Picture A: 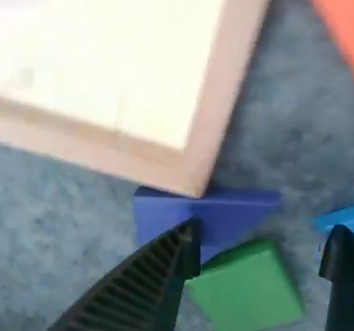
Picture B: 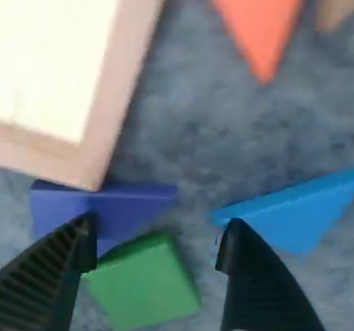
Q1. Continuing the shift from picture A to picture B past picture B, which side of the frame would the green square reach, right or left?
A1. left

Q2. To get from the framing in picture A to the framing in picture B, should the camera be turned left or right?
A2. right

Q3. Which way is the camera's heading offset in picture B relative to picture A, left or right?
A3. right

